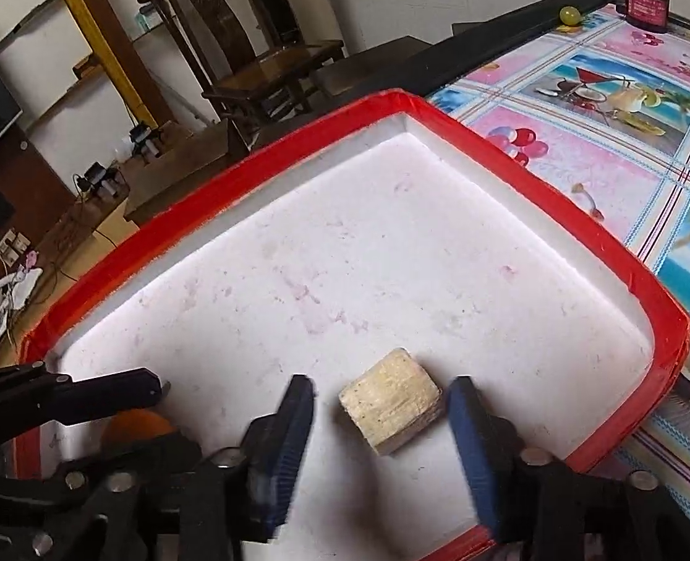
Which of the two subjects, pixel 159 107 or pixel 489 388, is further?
pixel 159 107

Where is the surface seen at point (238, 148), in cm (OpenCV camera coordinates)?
(-32.0, -38.8, 105.1)

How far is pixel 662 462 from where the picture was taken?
0.089 metres

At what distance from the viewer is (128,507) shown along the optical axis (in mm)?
60

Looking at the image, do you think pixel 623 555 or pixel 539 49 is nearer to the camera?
pixel 623 555

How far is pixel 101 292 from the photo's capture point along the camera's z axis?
8.07 inches

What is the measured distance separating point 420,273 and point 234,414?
0.327ft

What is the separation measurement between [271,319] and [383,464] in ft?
0.269

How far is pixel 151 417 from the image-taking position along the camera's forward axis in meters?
0.133

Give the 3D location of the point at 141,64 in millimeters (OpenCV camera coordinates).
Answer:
(-969, -995, 1376)

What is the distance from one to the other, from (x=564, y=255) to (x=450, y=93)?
0.583 ft

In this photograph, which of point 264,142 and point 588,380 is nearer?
point 588,380

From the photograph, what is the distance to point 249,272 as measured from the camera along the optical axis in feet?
0.632

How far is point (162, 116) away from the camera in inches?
62.50

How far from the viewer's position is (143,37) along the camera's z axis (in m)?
1.319

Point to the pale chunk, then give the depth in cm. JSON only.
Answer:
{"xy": [391, 399], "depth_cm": 11.0}

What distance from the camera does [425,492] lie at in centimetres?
11.2

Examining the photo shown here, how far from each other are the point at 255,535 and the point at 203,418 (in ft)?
0.307
